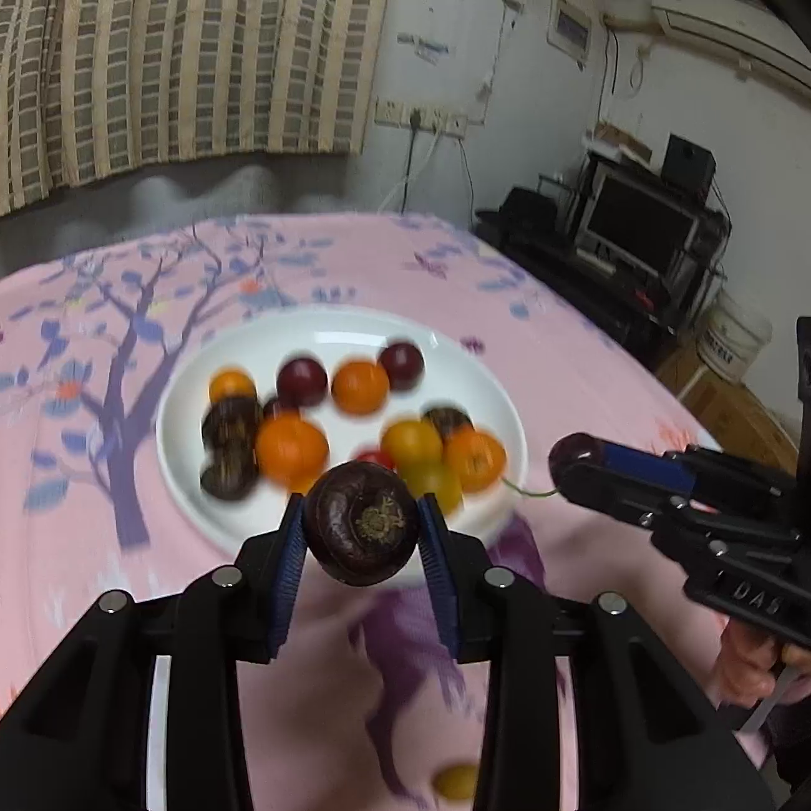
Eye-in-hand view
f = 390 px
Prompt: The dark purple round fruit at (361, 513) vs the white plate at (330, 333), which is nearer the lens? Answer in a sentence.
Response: The nearer to the camera, of the dark purple round fruit at (361, 513) and the white plate at (330, 333), is the dark purple round fruit.

